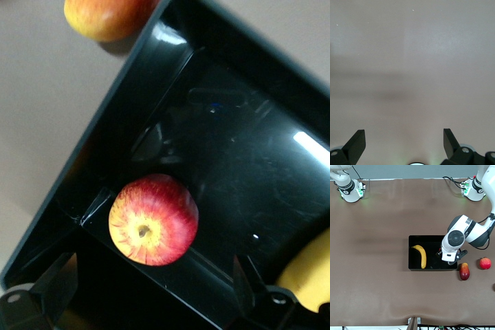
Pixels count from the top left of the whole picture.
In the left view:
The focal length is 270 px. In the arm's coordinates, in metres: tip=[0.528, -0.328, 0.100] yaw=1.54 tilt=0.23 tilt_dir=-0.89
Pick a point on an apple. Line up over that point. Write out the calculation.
Apple: pixel (153, 219)
Going straight down, the gripper lands at: (166, 239)
Error right in the image ≈ -0.010 m
Error up in the image ≈ 0.016 m
Image right, in the arm's axes = (cos(yaw), sin(yaw)) = (cos(1.54), sin(1.54)) = (0.031, 1.000)
Image up, in the arm's axes = (-sin(yaw), cos(yaw)) = (-1.000, 0.031)
Move = error right × image right + error up × image up = -0.010 × (0.031, 1.000) + 0.016 × (-1.000, 0.031) = (-0.016, -0.010) m
New position = tip + move = (0.528, -0.328) + (-0.016, -0.010) = (0.512, -0.338) m
Length of the move = √((-0.016)² + (-0.010)²) = 0.019 m
Lined up already (within 0.02 m)? 0.019 < 0.02, so yes
